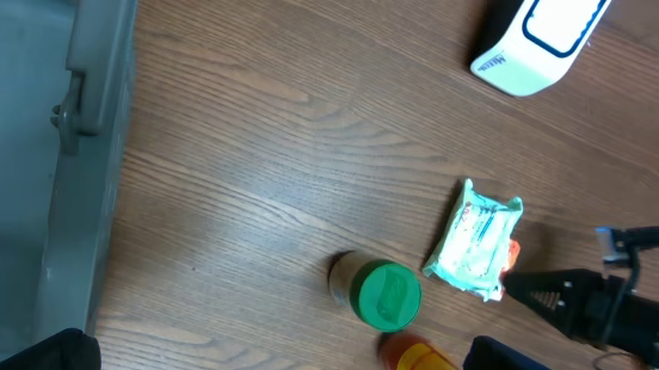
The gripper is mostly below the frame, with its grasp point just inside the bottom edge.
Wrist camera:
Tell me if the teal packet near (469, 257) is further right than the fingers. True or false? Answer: True.
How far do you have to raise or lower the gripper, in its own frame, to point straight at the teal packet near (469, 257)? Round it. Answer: You'd move 16 cm down.
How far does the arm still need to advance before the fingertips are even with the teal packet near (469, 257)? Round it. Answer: The teal packet near (469, 257) is 31 cm ahead.
